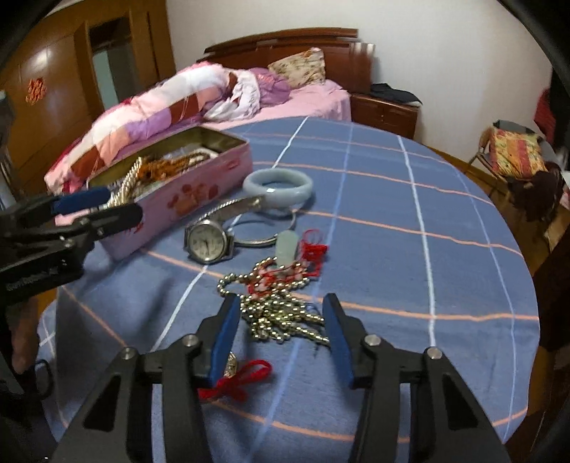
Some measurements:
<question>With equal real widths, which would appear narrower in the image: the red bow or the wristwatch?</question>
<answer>the wristwatch</answer>
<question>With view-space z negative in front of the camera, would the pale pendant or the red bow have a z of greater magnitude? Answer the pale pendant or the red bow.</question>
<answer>the pale pendant</answer>
